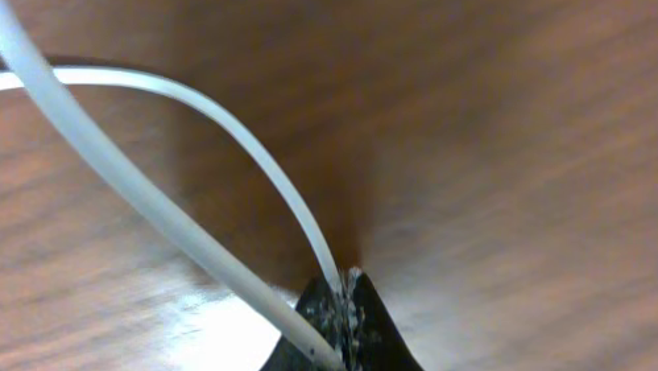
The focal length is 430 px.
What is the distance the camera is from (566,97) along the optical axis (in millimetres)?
91

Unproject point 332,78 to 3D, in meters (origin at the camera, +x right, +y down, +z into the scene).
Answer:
(0.001, -0.022, 0.088)

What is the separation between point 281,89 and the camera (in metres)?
0.088

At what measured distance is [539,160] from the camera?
9.5cm

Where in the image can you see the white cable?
(108, 73)

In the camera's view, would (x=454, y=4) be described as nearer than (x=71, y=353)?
Yes

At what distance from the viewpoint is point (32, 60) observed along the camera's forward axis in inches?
3.20

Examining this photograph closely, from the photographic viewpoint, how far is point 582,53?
0.088 meters

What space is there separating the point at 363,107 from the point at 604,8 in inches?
2.10

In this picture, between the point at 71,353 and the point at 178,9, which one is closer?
the point at 178,9

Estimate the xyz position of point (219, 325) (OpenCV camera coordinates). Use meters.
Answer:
(-0.026, 0.034, 0.105)

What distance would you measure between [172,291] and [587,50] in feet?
0.349

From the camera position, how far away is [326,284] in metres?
0.093

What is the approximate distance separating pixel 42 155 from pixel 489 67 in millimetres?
97

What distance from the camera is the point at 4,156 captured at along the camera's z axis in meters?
0.091

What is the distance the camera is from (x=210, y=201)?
0.313ft

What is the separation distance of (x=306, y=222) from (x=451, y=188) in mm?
33
